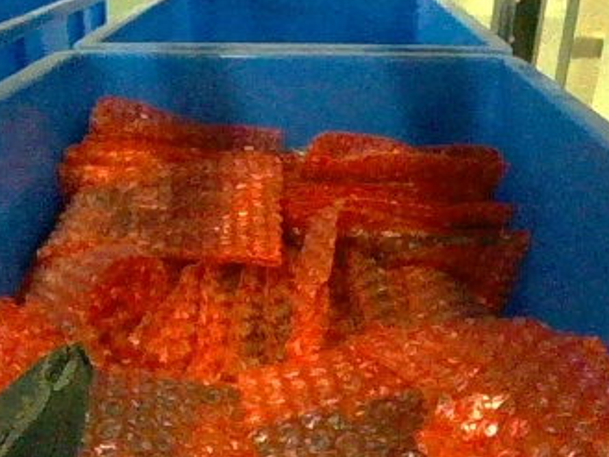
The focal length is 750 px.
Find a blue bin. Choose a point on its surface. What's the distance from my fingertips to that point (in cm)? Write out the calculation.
Where the fingertips would meet: at (383, 375), depth ≈ 10.1 cm
Blue bin: at (191, 15), depth ≈ 97.7 cm
Ahead = object depth − fingertip depth = 97.7 − 10.1 = 87.6 cm
Right of the fingertips ≈ -17.5 cm
Down from the fingertips ≈ -27.6 cm
Straight-line distance = √(ahead² + right² + down²) = √(87.6² + (-17.5)² + (-27.6)²) = 93.5 cm
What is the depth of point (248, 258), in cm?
41.2
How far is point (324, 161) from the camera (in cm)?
48.2
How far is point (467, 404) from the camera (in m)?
0.273
